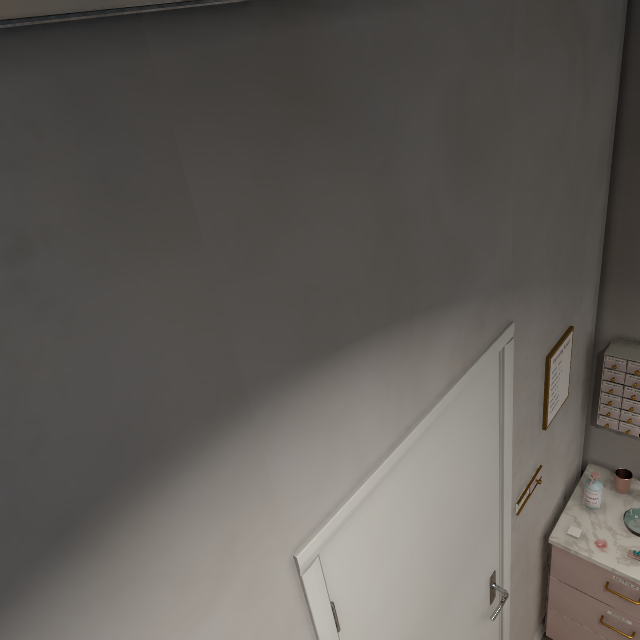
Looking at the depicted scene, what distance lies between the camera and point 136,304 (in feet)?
1.94

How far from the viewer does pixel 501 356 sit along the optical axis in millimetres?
1482

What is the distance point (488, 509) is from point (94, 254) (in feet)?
5.02

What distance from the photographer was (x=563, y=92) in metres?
1.41

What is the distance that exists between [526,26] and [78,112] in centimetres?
106.1

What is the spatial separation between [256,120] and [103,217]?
9.37 inches

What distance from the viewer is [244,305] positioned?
713mm

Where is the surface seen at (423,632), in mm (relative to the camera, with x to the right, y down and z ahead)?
(291, 879, 1477)

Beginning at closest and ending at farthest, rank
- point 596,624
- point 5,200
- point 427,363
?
1. point 5,200
2. point 427,363
3. point 596,624

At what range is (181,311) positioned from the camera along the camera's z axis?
638mm

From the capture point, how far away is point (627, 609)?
2.14 metres

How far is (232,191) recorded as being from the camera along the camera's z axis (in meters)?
0.66

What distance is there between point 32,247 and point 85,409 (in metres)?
0.18

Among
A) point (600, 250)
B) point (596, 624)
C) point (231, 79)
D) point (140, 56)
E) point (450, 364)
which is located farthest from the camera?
point (596, 624)

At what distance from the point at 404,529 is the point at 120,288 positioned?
0.95 m

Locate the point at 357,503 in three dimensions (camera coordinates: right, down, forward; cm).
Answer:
(7.3, 35.9, 102.7)

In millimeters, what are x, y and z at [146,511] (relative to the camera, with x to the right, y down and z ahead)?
(-219, 241, 661)

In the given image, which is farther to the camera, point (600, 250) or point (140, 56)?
point (600, 250)

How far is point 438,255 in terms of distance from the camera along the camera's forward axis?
1.08 meters

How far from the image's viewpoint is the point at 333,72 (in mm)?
748

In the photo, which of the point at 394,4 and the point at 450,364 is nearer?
the point at 394,4

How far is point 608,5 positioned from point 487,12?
0.78 metres

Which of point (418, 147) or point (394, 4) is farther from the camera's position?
point (418, 147)
